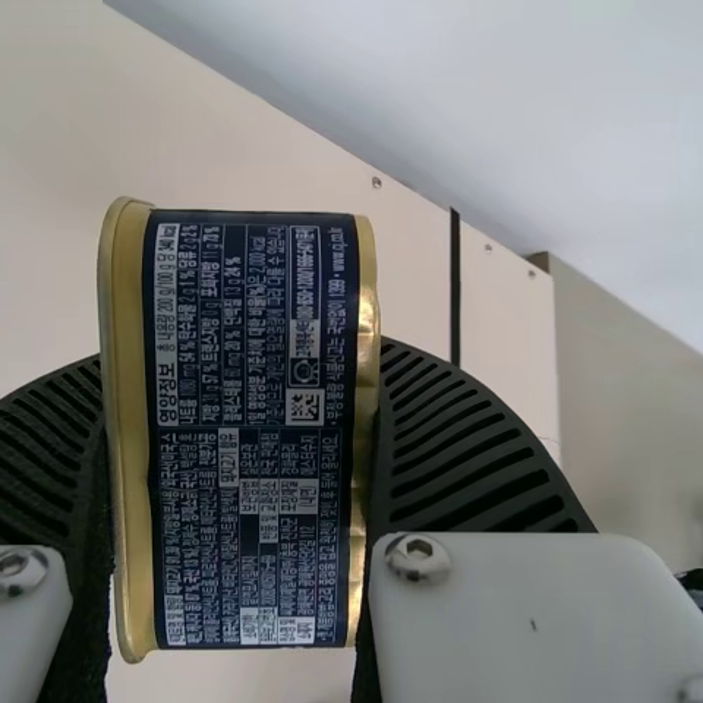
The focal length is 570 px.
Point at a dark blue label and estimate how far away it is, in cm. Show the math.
Position in the image: (249, 292)
Edge pixels: (250, 213), (250, 646)
Apparent span = 646 − 213 = 433 px
Actual span ≈ 8.2 cm
Depth = focal length × actual span / apparent span = 570 × 8.2 / 433 = 10.8 cm
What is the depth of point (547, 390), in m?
0.909
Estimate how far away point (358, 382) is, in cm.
10.2
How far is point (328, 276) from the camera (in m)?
0.099
